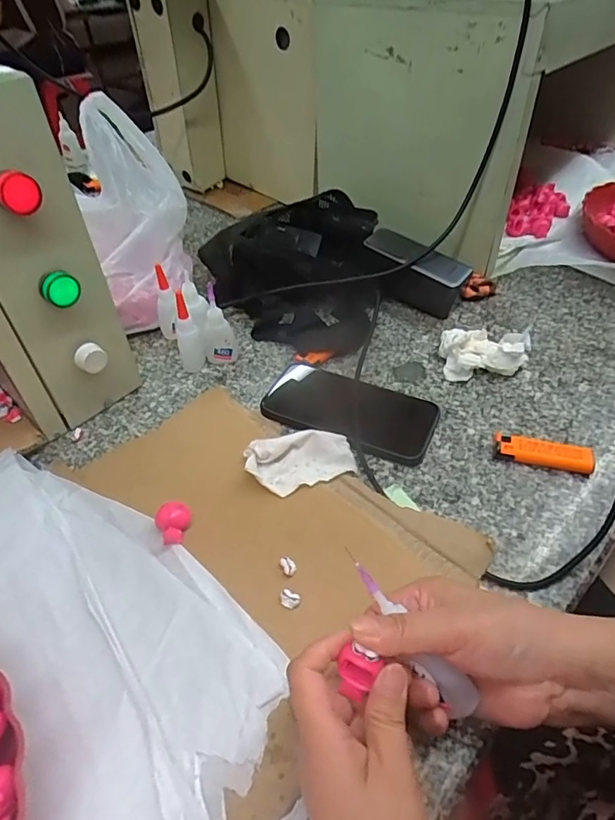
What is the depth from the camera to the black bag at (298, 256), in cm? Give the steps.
Edge pixels: (204, 264), (376, 264)
Real span across the view ~ 21.3 cm
Apparent span = 376 - 204 = 172 px
Focal length ~ 490 px
Distance from the camera = focal length * real span / apparent span = 490 * 21.3 / 172 = 60.7 cm
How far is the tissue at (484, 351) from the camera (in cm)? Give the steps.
Edge pixels: (437, 352), (530, 351)
Real span across the view ~ 9.9 cm
Apparent span = sqrt((530 - 437)**2 + (352 - 351)**2) = 93 px
Distance from the camera = focal length * real span / apparent span = 490 * 9.9 / 93 = 52.2 cm
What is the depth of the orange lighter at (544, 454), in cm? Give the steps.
Edge pixels: (494, 445), (595, 463)
Real span across the view ~ 9.2 cm
Apparent span = sqrt((595 - 494)**2 + (463 - 445)**2) = 103 px
Distance from the camera = focal length * real span / apparent span = 490 * 9.2 / 103 = 43.8 cm
